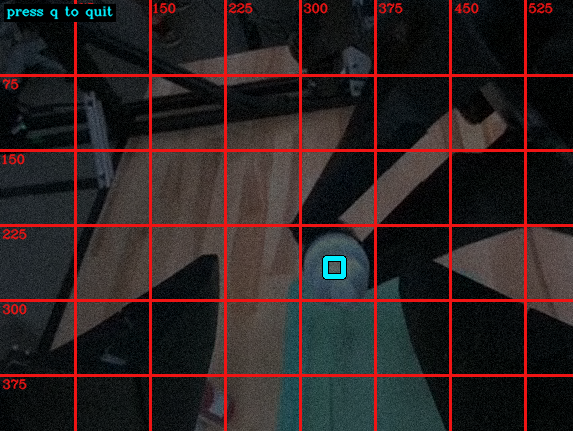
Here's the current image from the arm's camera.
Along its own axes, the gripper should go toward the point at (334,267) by 4 mm right and 2 mm up.
